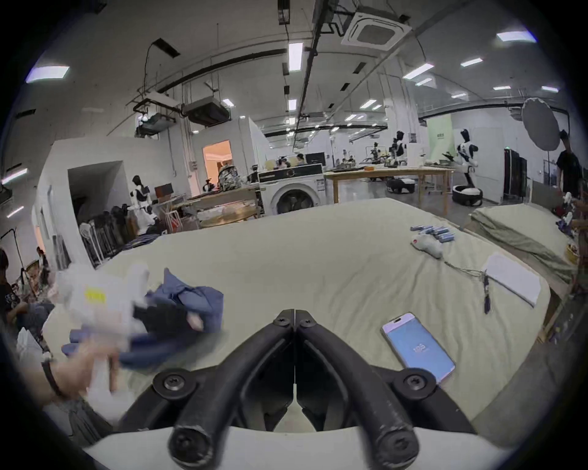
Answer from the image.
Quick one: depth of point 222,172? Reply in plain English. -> Depth: 1.68m.
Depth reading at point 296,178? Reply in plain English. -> Close to 1.49m.
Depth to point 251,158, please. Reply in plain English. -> Point 251,158 sits about 5.88m away.
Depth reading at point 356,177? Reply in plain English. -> It's roughly 1.57m from the lens.
